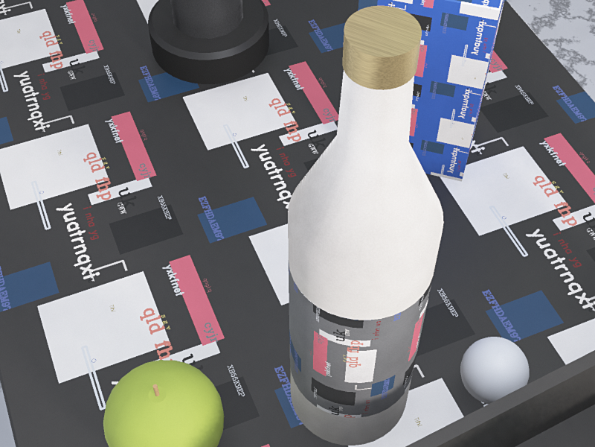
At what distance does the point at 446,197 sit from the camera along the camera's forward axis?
683mm

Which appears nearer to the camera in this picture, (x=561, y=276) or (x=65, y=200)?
(x=561, y=276)

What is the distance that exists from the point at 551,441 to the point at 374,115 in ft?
0.97

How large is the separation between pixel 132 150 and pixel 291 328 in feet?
0.89

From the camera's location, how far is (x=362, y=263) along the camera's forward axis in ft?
1.34

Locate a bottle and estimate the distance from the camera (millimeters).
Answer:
(363, 243), 405 millimeters

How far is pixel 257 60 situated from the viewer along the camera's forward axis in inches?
29.99

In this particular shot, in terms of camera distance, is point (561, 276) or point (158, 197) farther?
point (158, 197)

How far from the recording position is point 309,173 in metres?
0.43

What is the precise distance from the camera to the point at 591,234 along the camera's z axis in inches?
26.05

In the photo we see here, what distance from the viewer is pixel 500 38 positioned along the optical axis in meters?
0.79

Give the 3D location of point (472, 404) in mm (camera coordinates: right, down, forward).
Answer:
(113, 117, 578)

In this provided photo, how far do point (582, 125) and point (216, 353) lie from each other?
14.00 inches

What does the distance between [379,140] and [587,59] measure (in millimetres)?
1410

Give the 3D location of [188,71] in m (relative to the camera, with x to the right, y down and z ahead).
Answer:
(-0.091, -0.126, 0.745)

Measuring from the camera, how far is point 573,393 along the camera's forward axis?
533 millimetres

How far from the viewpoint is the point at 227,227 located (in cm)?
66.6

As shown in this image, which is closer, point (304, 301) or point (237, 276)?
point (304, 301)
